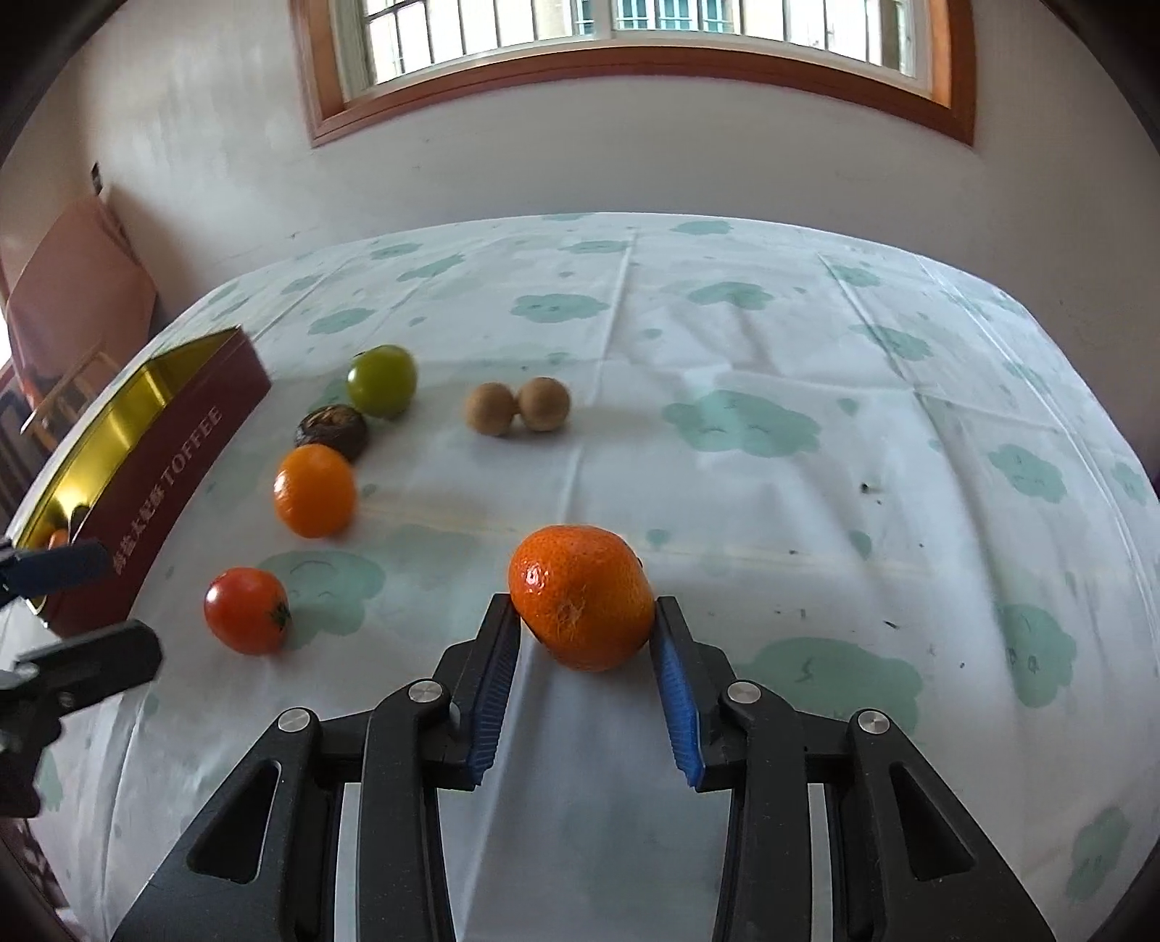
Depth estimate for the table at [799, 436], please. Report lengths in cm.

17.5 centimetres, roughly.

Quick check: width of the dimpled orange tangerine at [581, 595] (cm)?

3.0 centimetres wide.

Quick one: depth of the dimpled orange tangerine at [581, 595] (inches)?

Roughly 3.8 inches from the viewpoint.

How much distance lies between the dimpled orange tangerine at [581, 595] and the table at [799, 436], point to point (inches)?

Estimated: 5.2 inches.

